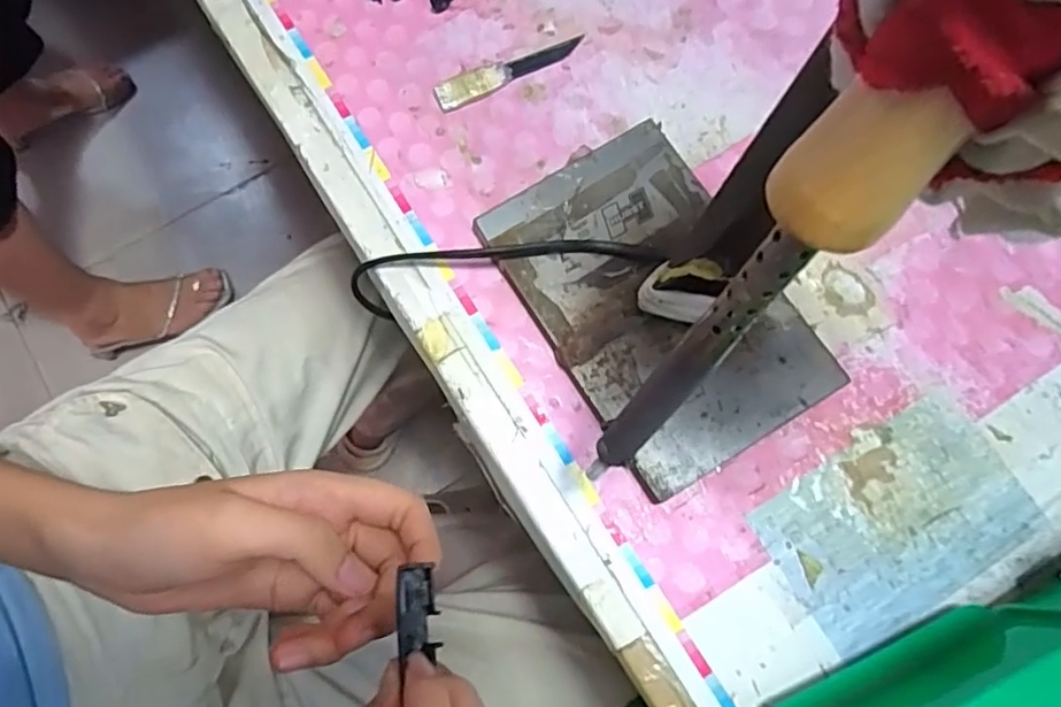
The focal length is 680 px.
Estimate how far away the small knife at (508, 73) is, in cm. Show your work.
Opposite edges: (435, 100), (583, 37)
Real span across the line of sight ≈ 8.0 cm
Span in the image = sqrt((583 - 435)^2 + (100 - 37)^2) = 161 px
Distance = focal length * real span / span in the image = 680 * 8.0 / 161 = 33.8 cm
